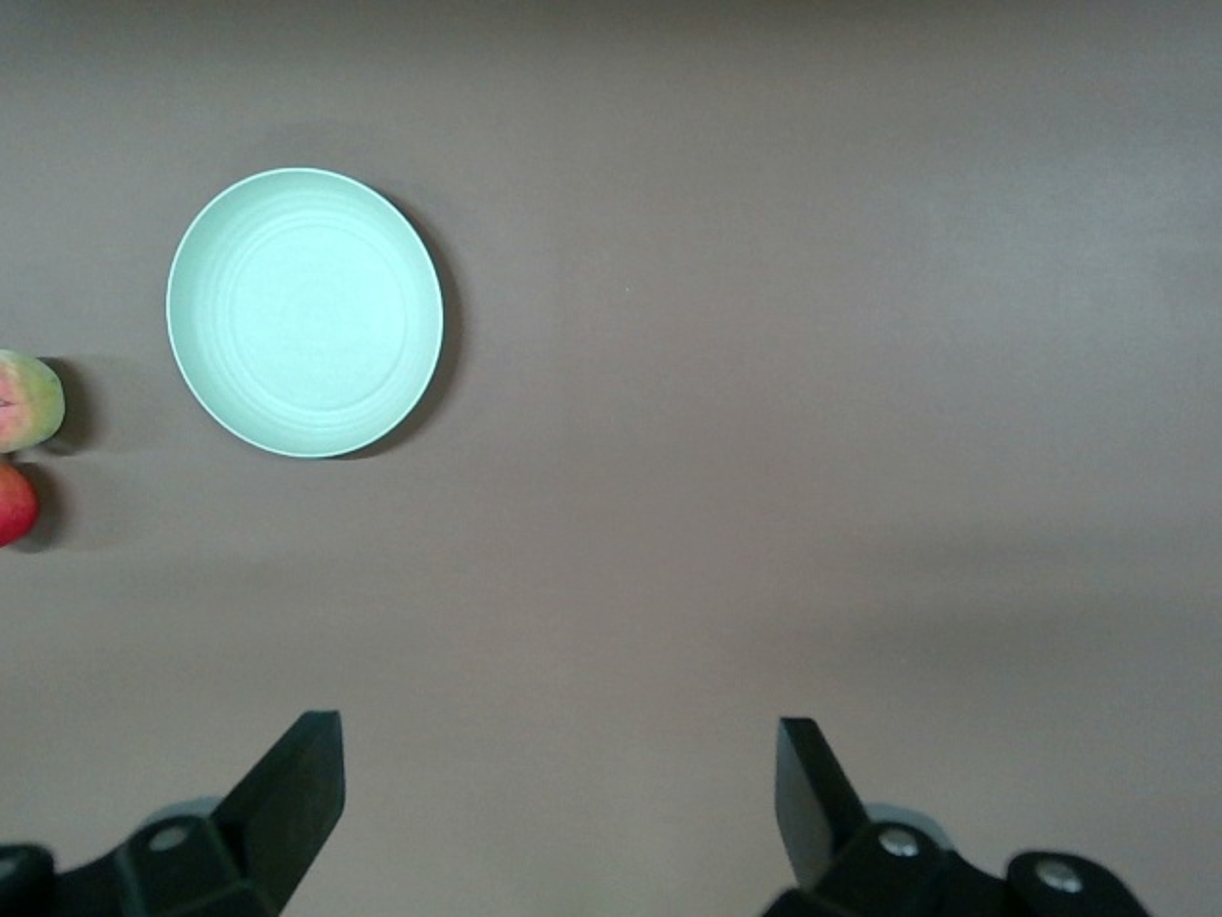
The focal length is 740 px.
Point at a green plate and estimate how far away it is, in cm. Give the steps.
Location: (308, 312)
Edge pixels: (304, 169), (304, 457)
Size in the image = 457 − 169 = 288 px
Physical size ≈ 22.8 cm
Distance = focal length × physical size / size in the image = 740 × 22.8 / 288 = 58.6 cm
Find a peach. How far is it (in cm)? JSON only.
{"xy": [25, 402], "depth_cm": 57.9}
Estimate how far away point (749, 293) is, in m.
0.58
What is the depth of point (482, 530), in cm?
62.0
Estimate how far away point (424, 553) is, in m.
0.63
